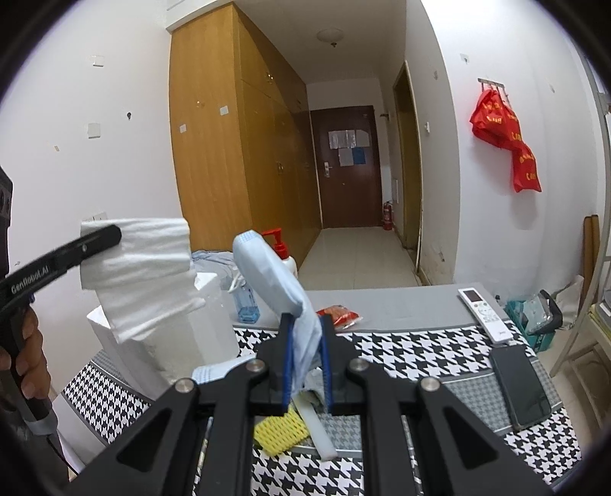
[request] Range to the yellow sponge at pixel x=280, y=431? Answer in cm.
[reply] 22.6 cm
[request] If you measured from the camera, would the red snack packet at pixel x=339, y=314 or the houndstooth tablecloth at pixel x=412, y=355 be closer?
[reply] the houndstooth tablecloth
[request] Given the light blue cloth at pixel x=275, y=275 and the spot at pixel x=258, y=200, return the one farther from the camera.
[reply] the spot at pixel x=258, y=200
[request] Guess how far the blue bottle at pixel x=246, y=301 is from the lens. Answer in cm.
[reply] 47.9 cm
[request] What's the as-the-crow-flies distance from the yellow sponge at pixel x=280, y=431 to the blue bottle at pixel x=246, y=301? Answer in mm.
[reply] 295 mm
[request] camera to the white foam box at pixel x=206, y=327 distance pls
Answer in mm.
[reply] 310 mm
